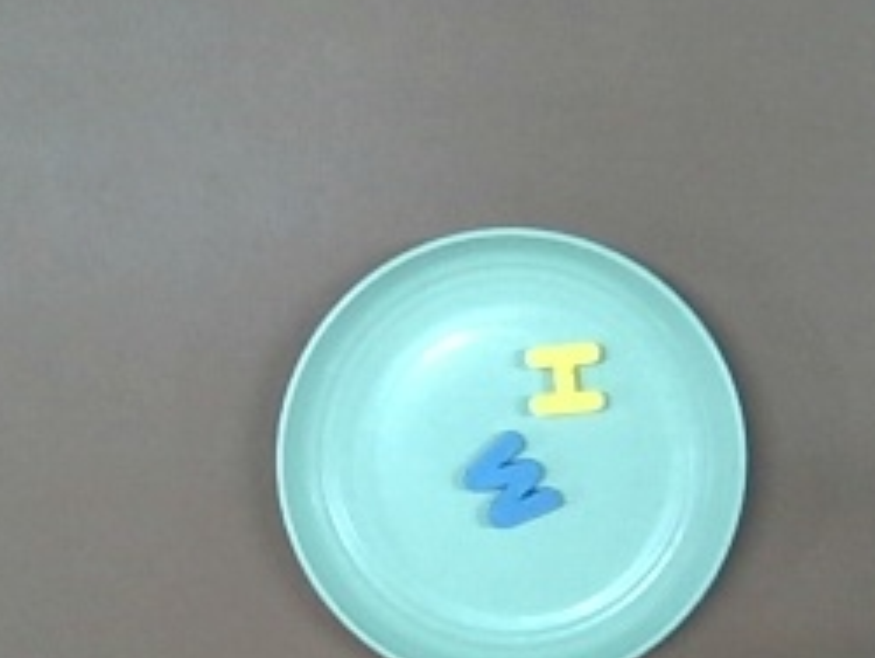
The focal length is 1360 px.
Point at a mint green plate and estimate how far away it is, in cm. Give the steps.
Pixel: (488, 589)
Edges: (278, 460), (743, 460)
Size in the image = 743 − 278 = 465 px
Actual size ≈ 19.9 cm
Distance = focal length × actual size ÷ size in the image = 1360 × 19.9 ÷ 465 = 58.2 cm
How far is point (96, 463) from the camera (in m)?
0.62
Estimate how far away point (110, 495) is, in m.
0.62
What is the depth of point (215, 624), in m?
0.63
